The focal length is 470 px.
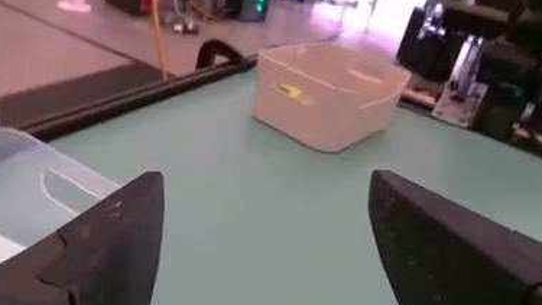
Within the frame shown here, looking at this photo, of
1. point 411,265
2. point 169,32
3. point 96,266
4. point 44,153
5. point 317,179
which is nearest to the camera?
point 96,266

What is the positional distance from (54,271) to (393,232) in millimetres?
64

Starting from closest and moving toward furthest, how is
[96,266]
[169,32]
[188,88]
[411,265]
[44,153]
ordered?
[96,266]
[411,265]
[44,153]
[188,88]
[169,32]

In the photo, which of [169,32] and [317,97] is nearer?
[317,97]

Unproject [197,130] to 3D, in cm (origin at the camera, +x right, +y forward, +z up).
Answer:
(-8.4, 52.3, 2.5)

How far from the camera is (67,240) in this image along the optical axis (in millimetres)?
69

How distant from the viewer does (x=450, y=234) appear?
0.079m

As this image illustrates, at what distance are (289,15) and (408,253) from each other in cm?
483.7

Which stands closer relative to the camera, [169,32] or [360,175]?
[360,175]

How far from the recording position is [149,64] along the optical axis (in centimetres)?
307.4

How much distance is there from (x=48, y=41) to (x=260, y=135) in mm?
2964

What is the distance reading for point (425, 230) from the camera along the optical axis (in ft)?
0.280

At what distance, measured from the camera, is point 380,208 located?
4.02 inches

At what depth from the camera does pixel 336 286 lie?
1.164 ft

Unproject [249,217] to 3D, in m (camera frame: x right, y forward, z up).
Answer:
(-0.020, 0.404, -0.055)

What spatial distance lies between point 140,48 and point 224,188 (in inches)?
122.26

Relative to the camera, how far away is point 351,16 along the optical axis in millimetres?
4633

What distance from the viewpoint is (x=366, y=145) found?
610 mm

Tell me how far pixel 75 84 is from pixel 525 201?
7.924ft

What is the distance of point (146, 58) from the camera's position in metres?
3.147

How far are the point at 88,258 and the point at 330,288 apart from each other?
306mm

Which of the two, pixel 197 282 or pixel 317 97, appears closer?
pixel 197 282

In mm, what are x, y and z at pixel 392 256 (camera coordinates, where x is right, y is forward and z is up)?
(24, 98, -20)
